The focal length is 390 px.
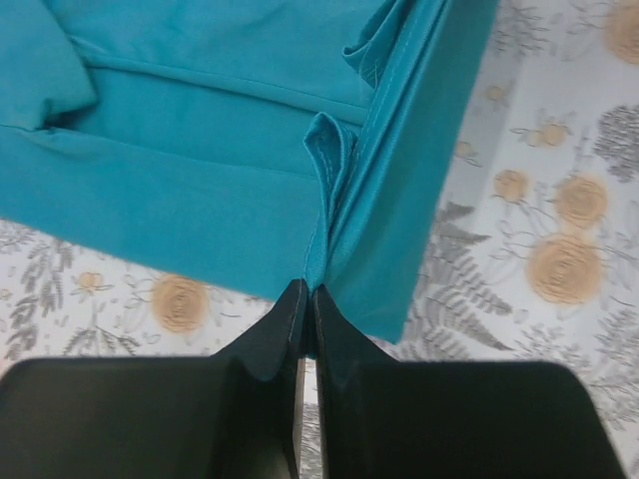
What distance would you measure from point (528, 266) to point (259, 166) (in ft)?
0.574

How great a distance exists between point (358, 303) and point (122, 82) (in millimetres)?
224

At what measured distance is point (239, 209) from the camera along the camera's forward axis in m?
0.251

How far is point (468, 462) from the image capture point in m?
0.028

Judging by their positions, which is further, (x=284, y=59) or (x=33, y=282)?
(x=33, y=282)

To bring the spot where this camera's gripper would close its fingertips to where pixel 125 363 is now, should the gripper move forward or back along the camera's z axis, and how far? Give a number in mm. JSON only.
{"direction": "back", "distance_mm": 116}

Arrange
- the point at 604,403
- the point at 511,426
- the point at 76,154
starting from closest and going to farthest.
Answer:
1. the point at 511,426
2. the point at 604,403
3. the point at 76,154

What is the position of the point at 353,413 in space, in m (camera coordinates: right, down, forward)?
(0.004, 0.014, 0.033)

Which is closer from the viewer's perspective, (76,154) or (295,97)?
(295,97)

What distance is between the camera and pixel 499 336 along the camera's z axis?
0.228 meters

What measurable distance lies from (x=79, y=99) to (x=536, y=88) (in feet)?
0.973

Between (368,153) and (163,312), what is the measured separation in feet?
0.604

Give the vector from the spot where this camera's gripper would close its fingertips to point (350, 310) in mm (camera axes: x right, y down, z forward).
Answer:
(20, 14, 37)

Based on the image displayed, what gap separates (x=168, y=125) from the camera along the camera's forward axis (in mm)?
263

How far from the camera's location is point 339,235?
5.71 inches

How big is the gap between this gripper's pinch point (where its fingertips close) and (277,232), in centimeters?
10.2

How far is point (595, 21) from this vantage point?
229 millimetres

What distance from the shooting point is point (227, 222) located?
0.252 m

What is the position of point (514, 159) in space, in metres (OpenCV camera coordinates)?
(0.121, -0.050, 0.232)

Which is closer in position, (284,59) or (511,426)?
(511,426)

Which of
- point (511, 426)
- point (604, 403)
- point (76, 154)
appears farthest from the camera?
point (76, 154)

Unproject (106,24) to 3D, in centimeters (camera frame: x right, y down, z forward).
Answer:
(-14.4, -15.3, 27.1)

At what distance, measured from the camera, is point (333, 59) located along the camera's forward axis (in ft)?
0.813

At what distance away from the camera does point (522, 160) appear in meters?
0.231

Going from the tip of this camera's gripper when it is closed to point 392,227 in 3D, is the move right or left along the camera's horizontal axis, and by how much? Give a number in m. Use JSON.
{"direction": "right", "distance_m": 0.040}

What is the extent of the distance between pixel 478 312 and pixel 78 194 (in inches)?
10.82

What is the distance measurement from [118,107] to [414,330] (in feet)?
0.810
